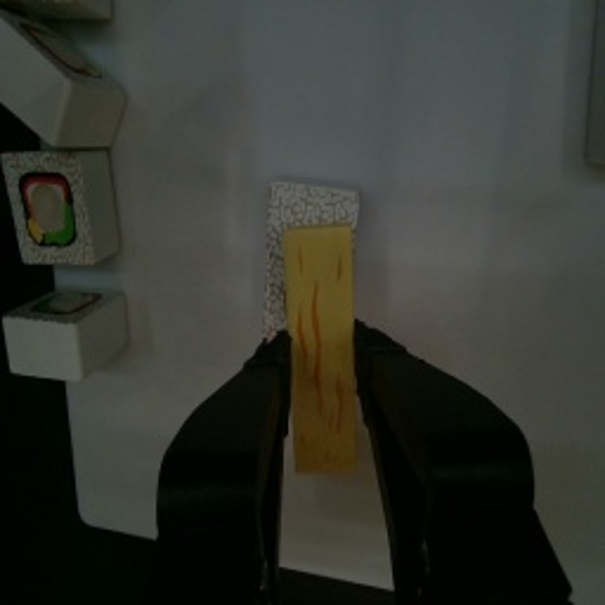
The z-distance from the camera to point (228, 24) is 155 millimeters.
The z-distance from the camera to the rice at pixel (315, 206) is 152 millimeters.
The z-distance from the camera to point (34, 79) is 133 millimeters.
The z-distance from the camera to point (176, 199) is 174 millimeters.
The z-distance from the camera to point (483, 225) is 156 millimeters.
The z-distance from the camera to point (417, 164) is 156 millimeters.
